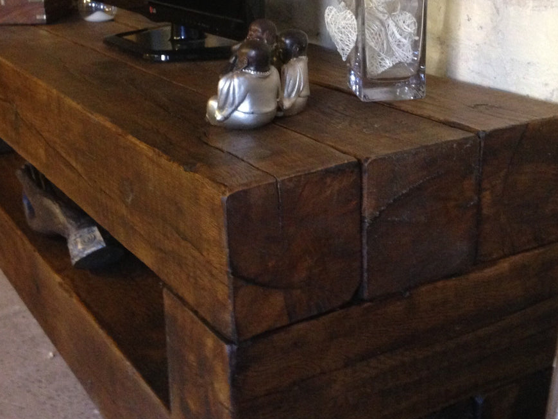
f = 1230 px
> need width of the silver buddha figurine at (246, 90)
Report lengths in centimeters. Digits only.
8
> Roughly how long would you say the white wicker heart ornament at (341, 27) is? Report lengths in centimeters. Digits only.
7
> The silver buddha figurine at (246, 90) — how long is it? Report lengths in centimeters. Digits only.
11
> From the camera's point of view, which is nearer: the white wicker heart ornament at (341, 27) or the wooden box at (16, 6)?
white wicker heart ornament
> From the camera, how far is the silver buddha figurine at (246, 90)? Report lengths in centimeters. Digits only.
150
